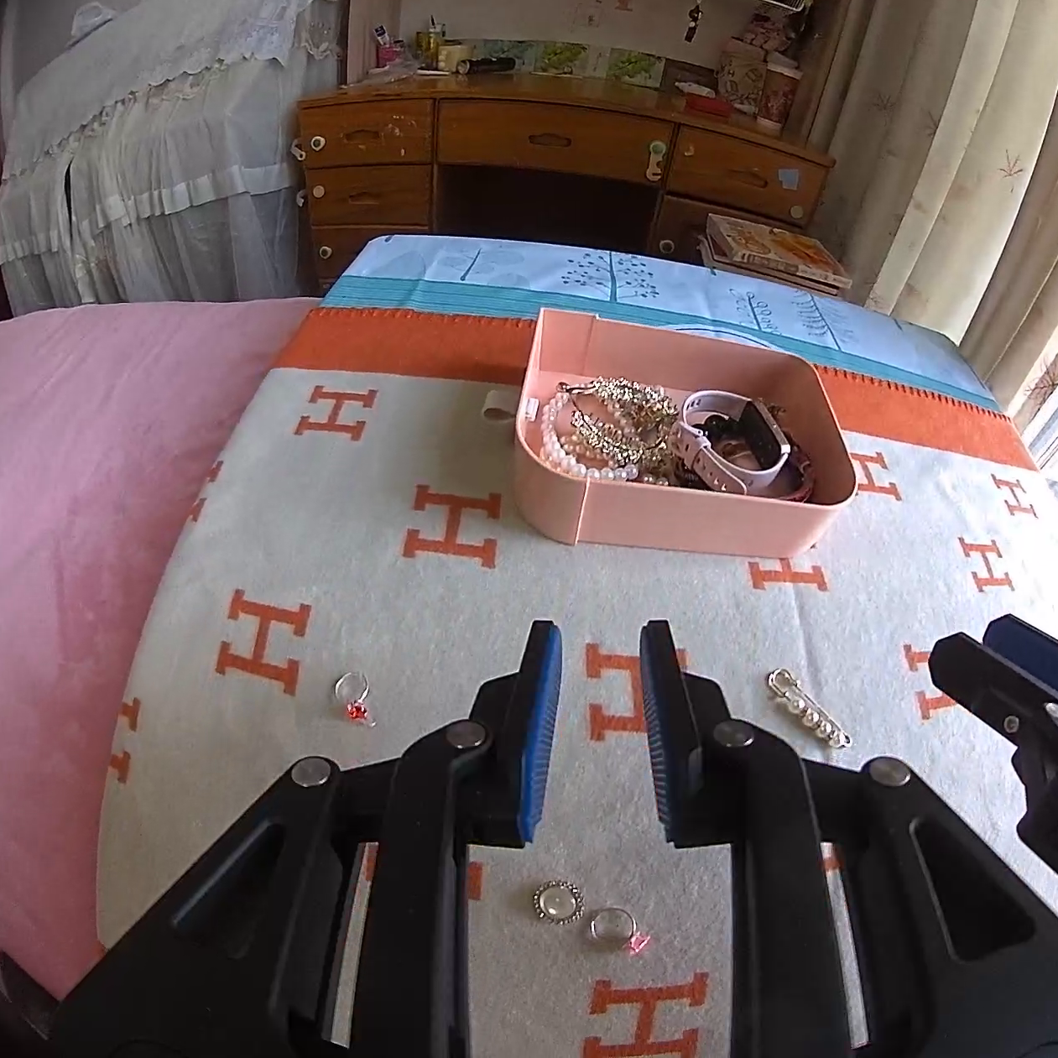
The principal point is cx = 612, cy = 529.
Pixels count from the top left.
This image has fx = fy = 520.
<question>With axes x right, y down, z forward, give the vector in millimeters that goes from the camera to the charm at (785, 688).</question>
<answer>(86, 92, 221)</answer>
